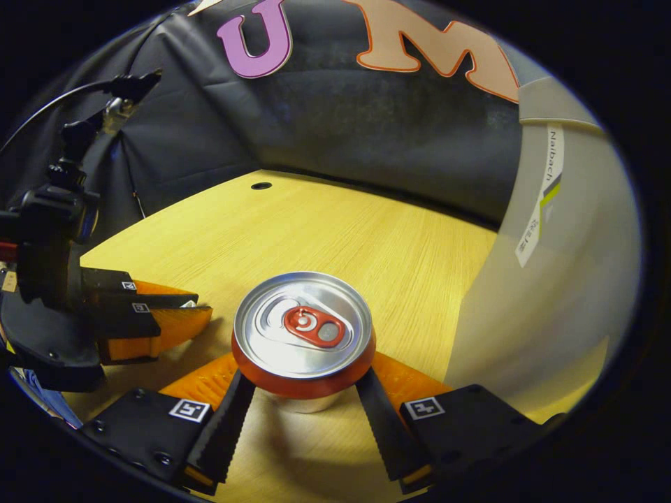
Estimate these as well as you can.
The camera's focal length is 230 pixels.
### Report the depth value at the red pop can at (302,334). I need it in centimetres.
About 8.4 cm from the camera.

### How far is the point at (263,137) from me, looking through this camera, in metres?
Close to 0.471 m.

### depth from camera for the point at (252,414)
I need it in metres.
That's 0.126 m.

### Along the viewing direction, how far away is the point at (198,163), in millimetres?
Roughly 516 mm.

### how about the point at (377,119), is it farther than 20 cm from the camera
yes

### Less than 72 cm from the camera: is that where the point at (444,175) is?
yes

